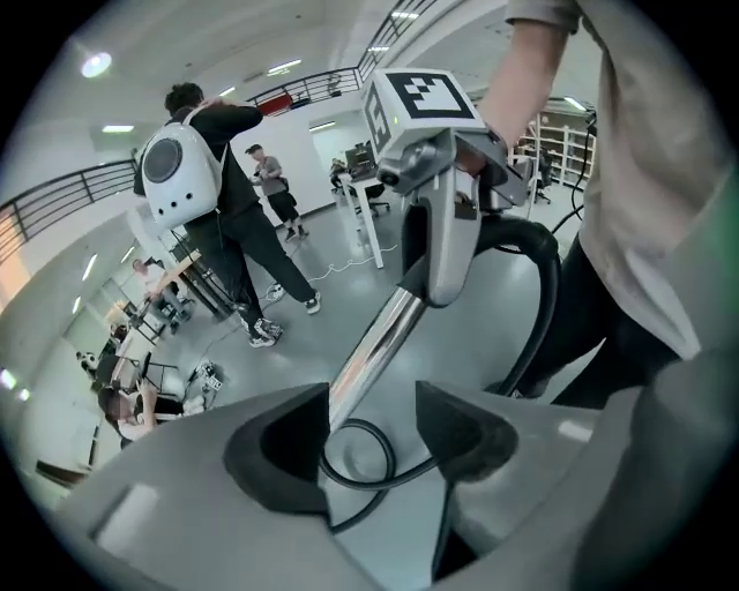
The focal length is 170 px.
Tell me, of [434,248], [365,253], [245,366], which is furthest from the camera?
[365,253]

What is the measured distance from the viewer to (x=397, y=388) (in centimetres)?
80.6

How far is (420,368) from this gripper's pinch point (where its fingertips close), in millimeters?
838

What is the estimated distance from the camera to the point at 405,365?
2.894 ft

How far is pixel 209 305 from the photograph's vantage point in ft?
5.574

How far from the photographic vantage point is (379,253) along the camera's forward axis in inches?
55.58

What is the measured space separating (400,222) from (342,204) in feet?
6.886

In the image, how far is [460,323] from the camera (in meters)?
0.972

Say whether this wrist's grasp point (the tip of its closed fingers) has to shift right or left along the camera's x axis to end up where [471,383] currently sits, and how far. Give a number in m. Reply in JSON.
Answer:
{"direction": "right", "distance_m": 0.464}

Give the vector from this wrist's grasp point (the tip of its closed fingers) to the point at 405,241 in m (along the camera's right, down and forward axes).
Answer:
(0.024, -0.108, 0.058)

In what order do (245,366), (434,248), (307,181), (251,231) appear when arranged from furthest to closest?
(307,181)
(245,366)
(251,231)
(434,248)

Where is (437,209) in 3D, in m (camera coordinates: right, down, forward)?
(0.044, -0.060, 0.109)

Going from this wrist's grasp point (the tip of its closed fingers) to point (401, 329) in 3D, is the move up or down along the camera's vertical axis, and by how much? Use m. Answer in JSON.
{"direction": "up", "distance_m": 0.026}

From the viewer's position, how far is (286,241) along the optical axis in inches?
109.52

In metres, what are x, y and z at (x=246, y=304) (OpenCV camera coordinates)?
(-0.806, 0.046, 0.975)

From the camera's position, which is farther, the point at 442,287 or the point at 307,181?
the point at 307,181

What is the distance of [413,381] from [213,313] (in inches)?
96.42

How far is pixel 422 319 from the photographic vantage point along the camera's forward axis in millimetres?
1063

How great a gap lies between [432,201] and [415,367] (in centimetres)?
88.3

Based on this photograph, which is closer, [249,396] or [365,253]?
[249,396]

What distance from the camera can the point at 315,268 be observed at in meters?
1.830

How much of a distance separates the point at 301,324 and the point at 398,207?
2384mm

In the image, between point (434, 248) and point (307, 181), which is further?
point (307, 181)

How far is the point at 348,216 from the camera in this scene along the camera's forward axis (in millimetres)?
2892

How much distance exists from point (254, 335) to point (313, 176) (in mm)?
3700

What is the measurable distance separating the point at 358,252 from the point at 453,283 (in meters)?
1.819

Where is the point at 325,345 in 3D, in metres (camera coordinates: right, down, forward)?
(-0.312, 0.315, 1.088)
